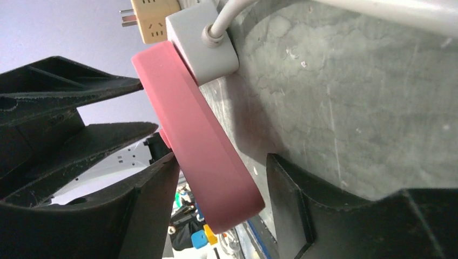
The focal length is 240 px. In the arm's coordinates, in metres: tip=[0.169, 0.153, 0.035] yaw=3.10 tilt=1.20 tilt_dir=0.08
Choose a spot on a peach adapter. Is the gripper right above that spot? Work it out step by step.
Peach adapter: pixel (228, 196)
Going straight down, the gripper lands at: (267, 142)
Offset right in the picture: about 0.030 m (as if seen from straight overhead; perspective puts the point's pixel left of the landing spot)
Offset up in the picture: about 0.019 m (as if seen from straight overhead; perspective puts the point's pixel below the landing spot)
Picture right, in the arm's axes = (cos(yaw), sin(yaw)) = (cos(3.10), sin(3.10)) = (-0.999, 0.042)
Picture up, in the arm's axes = (-sin(yaw), cos(yaw)) = (-0.042, -0.999)
Move = offset right * picture right + offset up * picture up = 0.030 * (-0.999, 0.042) + 0.019 * (-0.042, -0.999) = (-0.031, -0.018) m
New position = tip + move = (0.169, 0.153) + (-0.031, -0.018) = (0.138, 0.135) m
Length of the move = sqrt((-0.031)^2 + (-0.018)^2) = 0.036 m
Lined up (within 0.02 m)? 0.036 >= 0.02, so no
